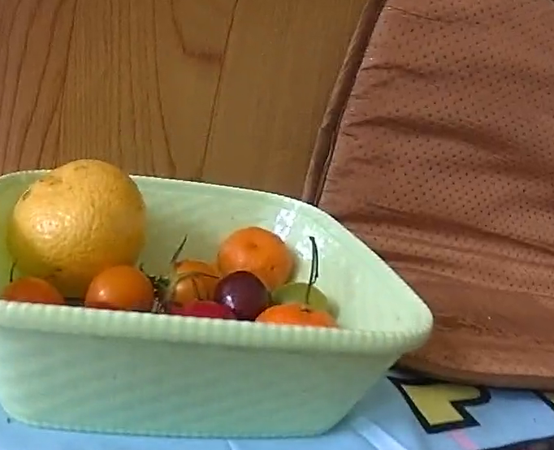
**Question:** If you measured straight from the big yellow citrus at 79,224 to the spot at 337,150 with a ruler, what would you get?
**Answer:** The vector from the big yellow citrus at 79,224 to the spot at 337,150 has a length of 186 mm.

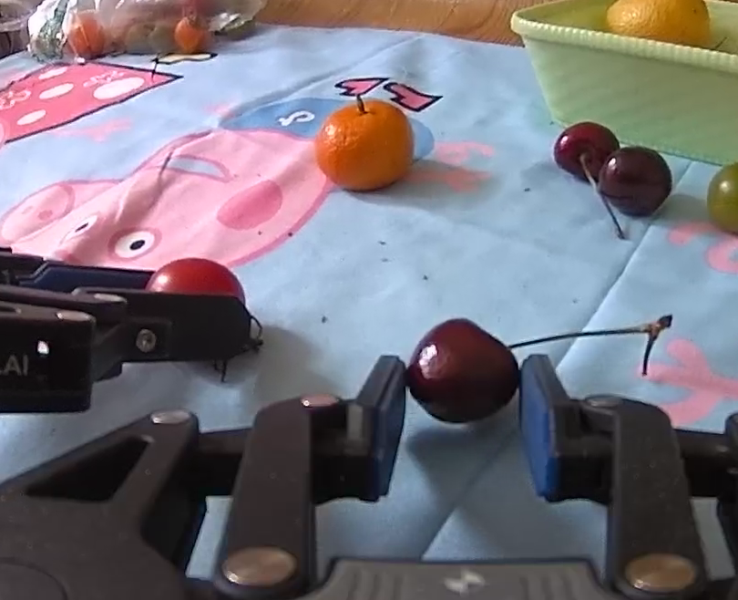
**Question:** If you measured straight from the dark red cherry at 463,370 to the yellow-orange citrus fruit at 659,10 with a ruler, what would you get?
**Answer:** The vector from the dark red cherry at 463,370 to the yellow-orange citrus fruit at 659,10 has a length of 288 mm.

